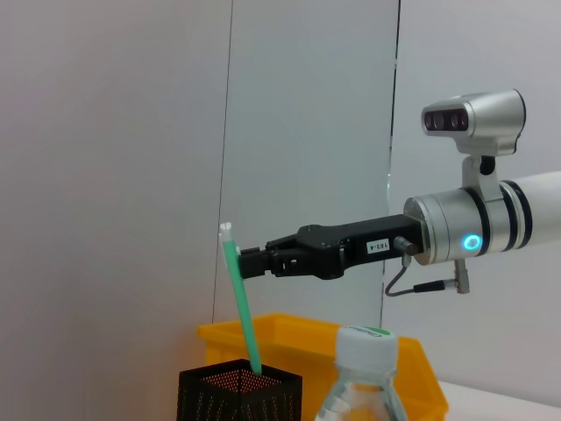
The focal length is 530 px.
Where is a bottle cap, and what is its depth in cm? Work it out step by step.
Pixel: (366, 350)
Opposite edges: (337, 346), (397, 352)
Size in pixels = sqrt((397 - 337)^2 + (352 - 346)^2) = 60 px
True size: about 3.0 cm
Depth = focal length * true size / size in pixels = 530 * 3.0 / 60 = 26.5 cm
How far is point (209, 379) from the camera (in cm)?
44.9
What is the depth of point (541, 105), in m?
0.803
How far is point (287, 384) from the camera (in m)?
0.418
